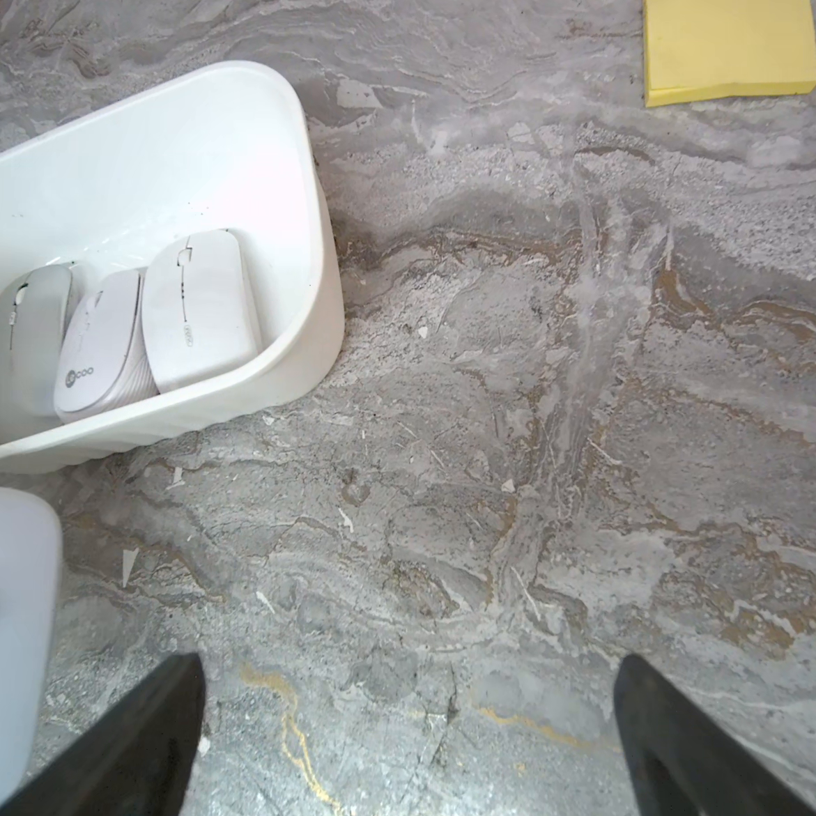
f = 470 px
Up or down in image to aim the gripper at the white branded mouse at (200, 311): Up.
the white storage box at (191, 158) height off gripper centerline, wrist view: Up by 8.9 cm.
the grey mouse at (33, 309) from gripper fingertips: 32.0 cm.
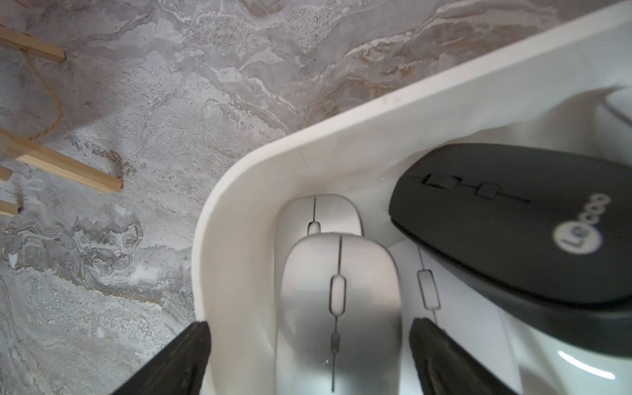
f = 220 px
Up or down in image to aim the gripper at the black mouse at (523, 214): Up.
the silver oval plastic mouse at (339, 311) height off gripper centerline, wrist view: Up by 0.6 cm.
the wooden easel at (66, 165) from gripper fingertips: 22.6 cm.
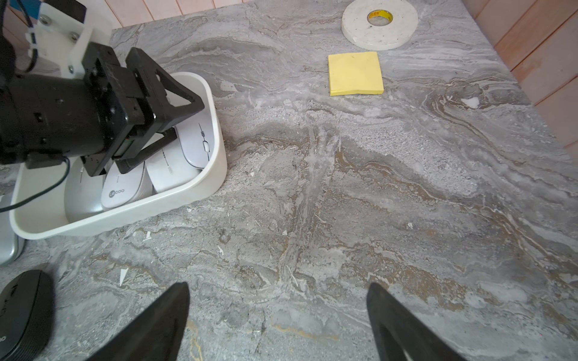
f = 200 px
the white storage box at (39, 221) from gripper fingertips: 31.9 cm.
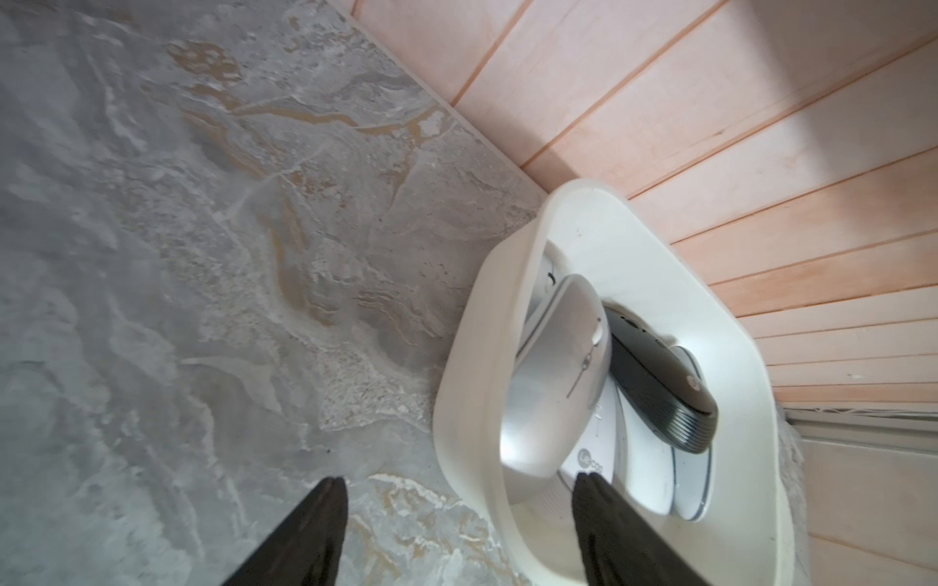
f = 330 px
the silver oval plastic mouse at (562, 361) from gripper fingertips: 8.0 cm.
